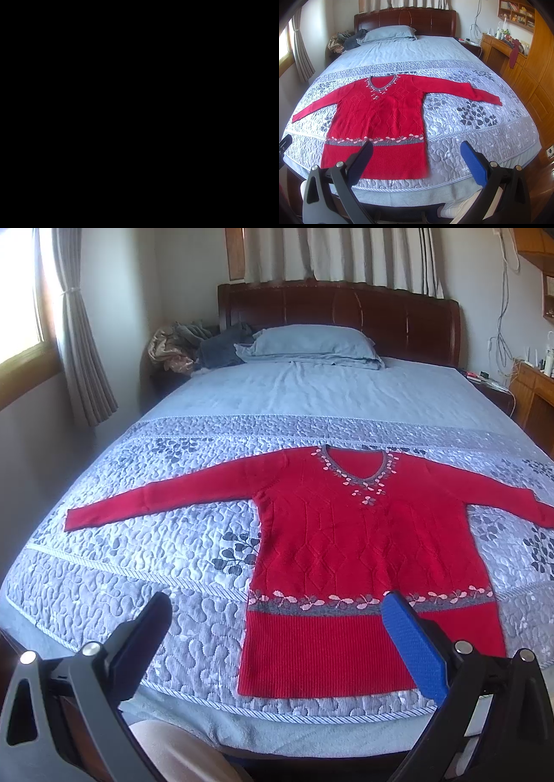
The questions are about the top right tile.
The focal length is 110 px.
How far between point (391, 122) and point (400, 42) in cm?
117.9

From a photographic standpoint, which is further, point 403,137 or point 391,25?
point 391,25

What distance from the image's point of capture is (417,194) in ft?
0.78

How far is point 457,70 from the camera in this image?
2.130 ft

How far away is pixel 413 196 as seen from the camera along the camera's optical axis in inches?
9.24

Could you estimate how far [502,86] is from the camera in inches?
21.83

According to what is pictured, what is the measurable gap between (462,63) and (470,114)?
0.56m

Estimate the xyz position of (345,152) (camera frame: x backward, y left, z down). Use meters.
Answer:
(-0.285, 0.244, 0.135)

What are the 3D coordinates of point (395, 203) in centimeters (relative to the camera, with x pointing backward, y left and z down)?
(-22.0, 6.2, 26.1)

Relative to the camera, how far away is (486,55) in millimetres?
1581

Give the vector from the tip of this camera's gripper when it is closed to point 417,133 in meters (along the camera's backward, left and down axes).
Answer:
(-0.223, 0.001, 0.029)

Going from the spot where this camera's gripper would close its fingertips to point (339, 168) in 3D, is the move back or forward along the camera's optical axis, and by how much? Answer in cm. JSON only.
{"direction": "back", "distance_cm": 7.1}

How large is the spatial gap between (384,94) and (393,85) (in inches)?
3.24

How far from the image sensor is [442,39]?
1.27 metres

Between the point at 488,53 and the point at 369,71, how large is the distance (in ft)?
7.15

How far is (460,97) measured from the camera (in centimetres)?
47.3

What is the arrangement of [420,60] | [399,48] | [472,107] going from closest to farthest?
[472,107], [420,60], [399,48]

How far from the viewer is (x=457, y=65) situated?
702 mm

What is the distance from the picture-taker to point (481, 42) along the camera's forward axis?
62.16 inches

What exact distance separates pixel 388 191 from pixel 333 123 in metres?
0.36

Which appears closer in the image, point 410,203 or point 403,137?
point 410,203

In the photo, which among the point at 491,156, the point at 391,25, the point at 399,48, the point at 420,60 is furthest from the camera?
the point at 391,25

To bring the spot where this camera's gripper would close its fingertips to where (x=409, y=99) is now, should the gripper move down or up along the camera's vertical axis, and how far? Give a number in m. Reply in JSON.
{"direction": "up", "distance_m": 0.100}

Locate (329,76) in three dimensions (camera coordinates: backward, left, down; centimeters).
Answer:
(-65.0, 75.8, -32.0)

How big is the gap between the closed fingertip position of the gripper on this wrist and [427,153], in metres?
0.20

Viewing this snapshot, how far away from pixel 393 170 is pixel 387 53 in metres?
1.00
